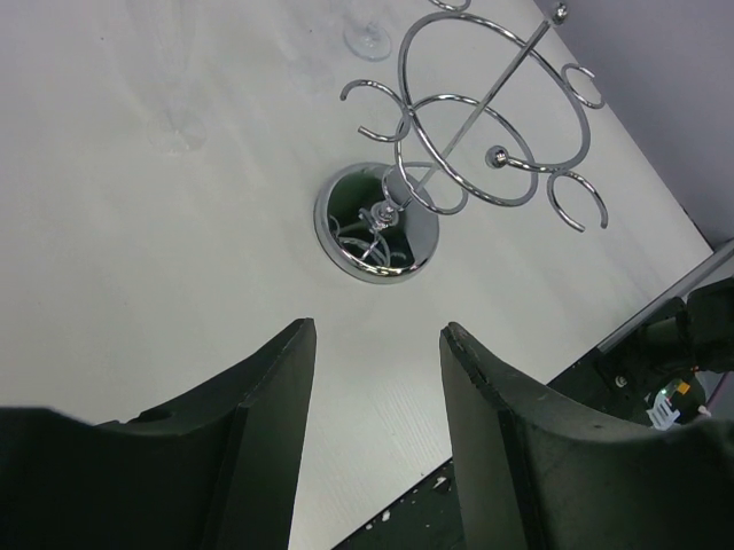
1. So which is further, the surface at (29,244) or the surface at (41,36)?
surface at (41,36)
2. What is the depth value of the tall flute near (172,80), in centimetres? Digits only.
50.0
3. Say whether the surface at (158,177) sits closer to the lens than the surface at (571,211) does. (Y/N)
Y
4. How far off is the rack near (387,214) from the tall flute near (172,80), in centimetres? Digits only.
28.5
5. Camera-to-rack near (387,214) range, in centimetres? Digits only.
50.1
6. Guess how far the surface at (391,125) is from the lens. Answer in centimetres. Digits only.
57.9
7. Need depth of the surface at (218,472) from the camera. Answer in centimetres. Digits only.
6.5
